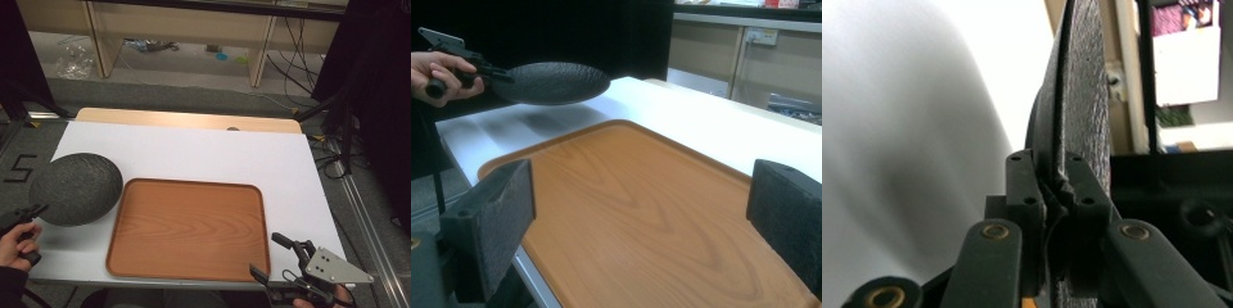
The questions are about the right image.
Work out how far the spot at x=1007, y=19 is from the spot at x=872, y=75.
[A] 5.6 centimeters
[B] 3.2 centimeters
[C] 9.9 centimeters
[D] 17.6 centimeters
[D]
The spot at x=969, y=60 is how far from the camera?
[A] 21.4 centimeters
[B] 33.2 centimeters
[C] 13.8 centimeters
[A]
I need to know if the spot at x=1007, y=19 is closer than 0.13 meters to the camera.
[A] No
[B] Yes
[A]
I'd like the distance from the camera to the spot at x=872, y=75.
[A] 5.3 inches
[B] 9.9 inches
[A]
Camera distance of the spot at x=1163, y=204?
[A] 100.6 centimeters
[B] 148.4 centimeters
[B]
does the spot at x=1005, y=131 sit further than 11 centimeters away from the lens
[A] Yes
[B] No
[A]
